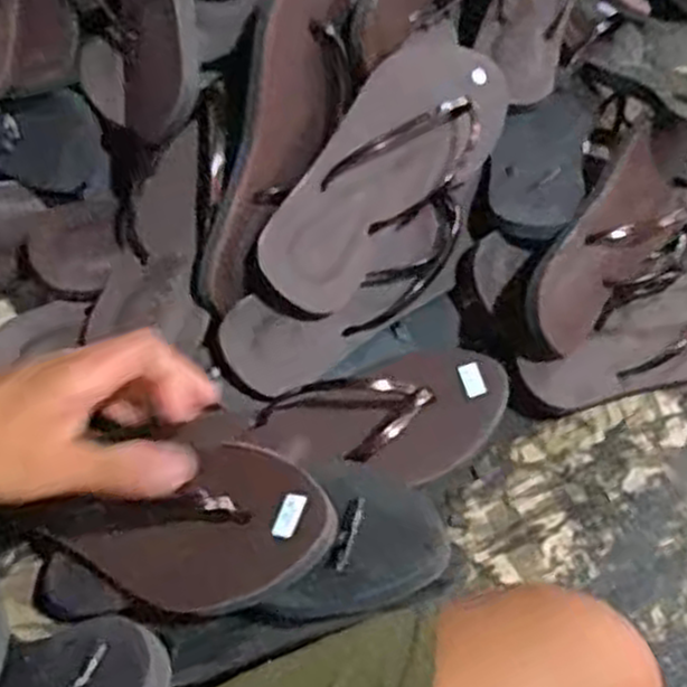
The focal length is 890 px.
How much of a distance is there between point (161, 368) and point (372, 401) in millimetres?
163

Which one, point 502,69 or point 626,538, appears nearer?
point 626,538

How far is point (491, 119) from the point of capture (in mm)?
682

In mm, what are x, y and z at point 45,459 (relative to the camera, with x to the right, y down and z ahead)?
(-139, 55, 426)

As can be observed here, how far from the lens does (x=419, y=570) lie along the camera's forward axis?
1.499 ft

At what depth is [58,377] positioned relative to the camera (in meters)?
0.434

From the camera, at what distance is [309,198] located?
611mm

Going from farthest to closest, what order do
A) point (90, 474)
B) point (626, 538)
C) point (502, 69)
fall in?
1. point (502, 69)
2. point (626, 538)
3. point (90, 474)

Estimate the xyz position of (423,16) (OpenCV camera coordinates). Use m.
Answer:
(0.064, -0.254, 0.711)

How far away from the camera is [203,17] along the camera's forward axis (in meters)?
0.632

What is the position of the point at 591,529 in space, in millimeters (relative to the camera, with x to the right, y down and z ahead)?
(168, 126, 584)

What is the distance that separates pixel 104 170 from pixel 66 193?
0.034m

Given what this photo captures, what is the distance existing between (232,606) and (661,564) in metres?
0.290

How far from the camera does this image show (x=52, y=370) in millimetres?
438

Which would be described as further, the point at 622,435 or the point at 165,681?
the point at 622,435

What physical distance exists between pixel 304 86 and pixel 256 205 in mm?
92

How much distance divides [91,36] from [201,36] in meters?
0.087

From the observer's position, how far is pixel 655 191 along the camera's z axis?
2.252 ft

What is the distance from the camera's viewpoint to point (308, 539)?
1.500ft

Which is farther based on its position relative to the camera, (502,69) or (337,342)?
(502,69)

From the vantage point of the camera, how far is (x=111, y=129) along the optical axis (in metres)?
0.656

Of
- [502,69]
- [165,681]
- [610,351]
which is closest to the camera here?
[165,681]

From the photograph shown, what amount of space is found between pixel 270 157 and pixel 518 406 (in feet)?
0.816
